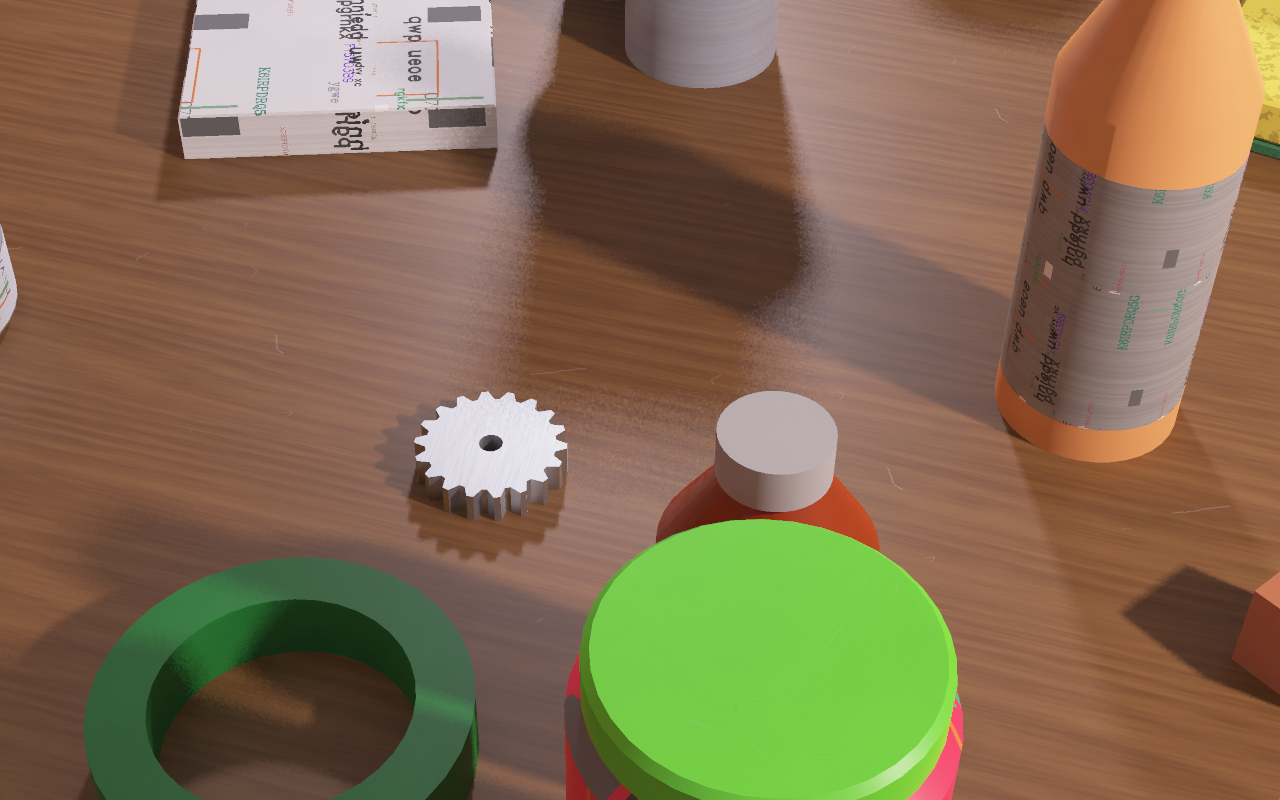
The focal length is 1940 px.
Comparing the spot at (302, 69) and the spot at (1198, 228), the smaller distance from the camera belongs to the spot at (1198, 228).
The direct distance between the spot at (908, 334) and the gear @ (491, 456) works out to 17 centimeters.
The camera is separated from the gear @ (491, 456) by 64 centimeters.
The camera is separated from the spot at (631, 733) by 40 centimeters.
